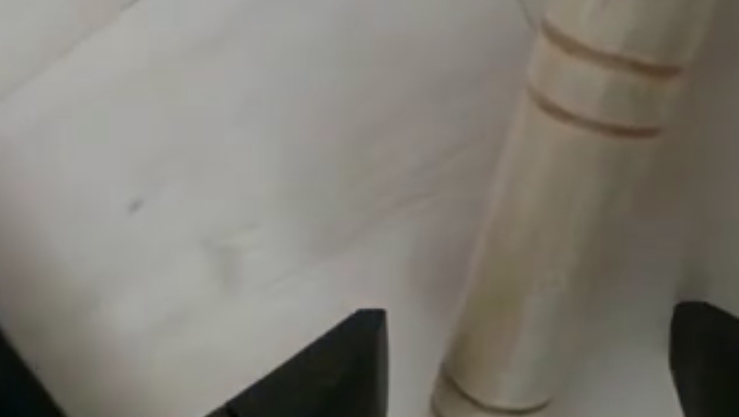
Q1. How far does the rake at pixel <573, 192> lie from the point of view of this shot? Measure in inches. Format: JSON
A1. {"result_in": 3.2}

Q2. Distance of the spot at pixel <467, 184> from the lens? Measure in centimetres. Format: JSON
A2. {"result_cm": 10.1}

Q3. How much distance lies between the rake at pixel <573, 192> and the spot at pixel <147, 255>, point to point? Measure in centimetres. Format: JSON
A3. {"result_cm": 7.1}

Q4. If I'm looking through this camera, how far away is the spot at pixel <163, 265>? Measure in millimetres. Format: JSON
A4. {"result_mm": 124}

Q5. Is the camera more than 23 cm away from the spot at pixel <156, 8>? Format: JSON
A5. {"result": false}

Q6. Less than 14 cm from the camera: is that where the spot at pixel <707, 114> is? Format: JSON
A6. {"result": true}

